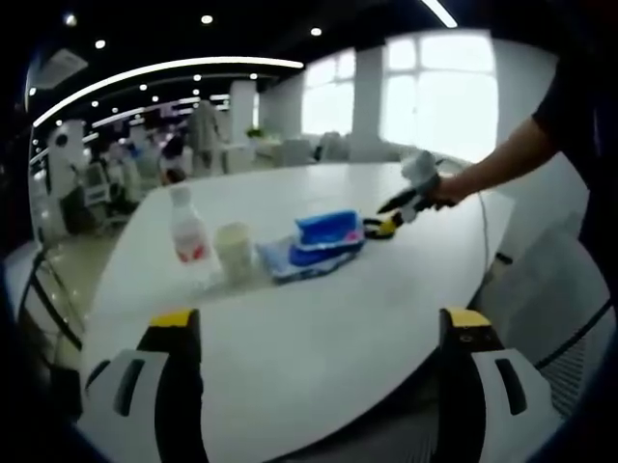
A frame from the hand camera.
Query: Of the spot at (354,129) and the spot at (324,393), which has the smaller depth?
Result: spot at (324,393)
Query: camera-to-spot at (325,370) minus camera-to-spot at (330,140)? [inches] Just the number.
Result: -92.5
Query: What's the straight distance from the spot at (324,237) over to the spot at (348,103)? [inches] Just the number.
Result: 143.4
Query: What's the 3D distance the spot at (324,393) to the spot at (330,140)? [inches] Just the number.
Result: 107.3
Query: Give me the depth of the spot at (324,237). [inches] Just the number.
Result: 16.5
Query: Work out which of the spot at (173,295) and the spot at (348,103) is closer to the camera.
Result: spot at (173,295)
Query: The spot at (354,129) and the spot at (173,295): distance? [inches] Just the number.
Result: 140.7
